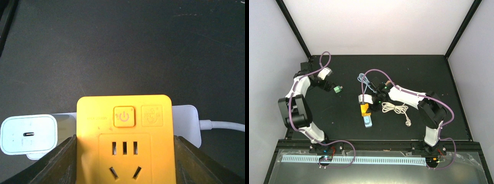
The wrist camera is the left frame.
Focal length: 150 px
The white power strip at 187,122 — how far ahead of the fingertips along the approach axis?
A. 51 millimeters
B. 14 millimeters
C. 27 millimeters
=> A
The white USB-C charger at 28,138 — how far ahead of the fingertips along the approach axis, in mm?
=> 10 millimeters
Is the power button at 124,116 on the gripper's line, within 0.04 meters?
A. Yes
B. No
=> A
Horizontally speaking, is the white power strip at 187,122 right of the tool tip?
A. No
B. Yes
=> B
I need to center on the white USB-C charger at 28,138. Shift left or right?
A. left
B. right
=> A
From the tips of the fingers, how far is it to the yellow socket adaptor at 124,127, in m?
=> 0.013 meters
